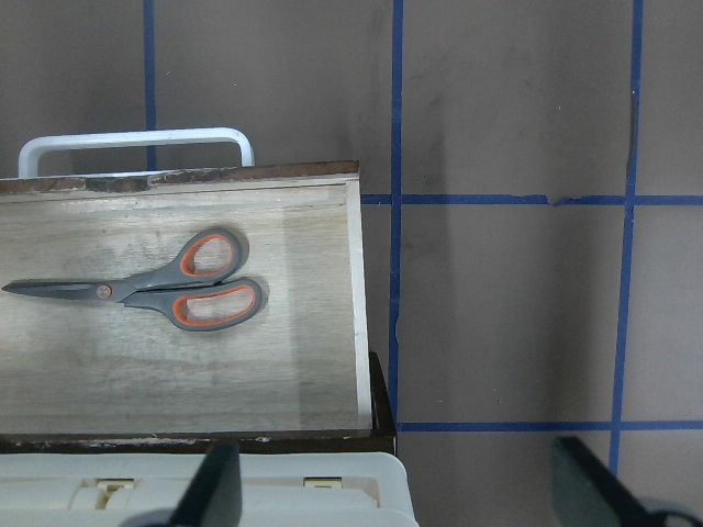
The photo places pixel 515,265 at a depth of 524 millimetres.
Measured in 3D, the distance from pixel 223,256 to pixel 515,265 is 296 millimetres.
Straight-line distance, pixel 428,100 to pixel 120,410: 396 millimetres.
